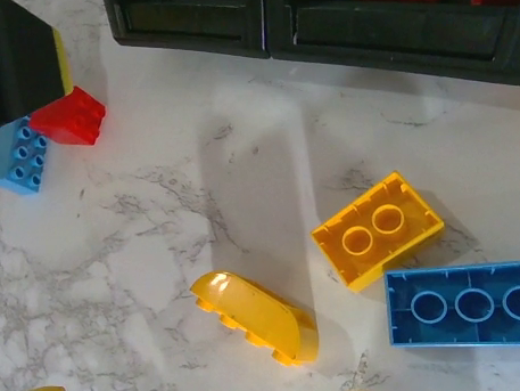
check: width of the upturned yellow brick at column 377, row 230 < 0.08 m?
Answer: yes
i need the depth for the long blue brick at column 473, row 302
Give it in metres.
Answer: 0.176
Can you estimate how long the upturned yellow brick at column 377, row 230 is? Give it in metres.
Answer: 0.047
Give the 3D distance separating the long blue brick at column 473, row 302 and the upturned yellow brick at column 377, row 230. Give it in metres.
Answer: 0.047
